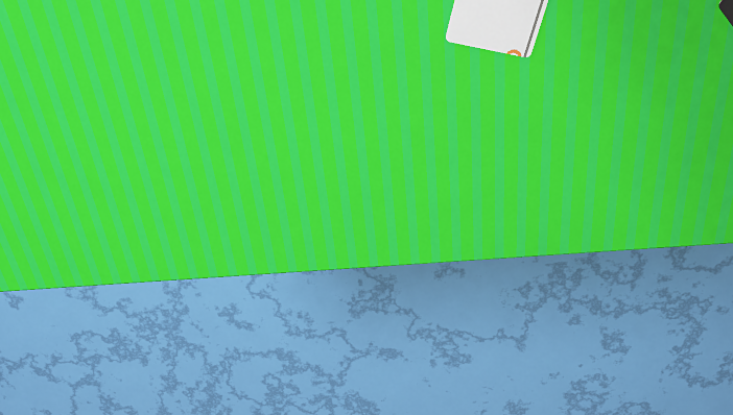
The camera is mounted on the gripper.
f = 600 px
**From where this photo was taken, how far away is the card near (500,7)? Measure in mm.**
It's 361 mm away.

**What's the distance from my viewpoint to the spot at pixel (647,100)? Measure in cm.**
38.3 cm.

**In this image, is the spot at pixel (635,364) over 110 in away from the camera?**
No

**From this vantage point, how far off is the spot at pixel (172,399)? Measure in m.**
It's roughly 1.504 m from the lens.

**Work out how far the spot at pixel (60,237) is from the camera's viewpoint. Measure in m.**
It's roughly 0.441 m from the lens.

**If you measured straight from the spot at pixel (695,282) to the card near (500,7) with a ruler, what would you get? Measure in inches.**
46.0 in

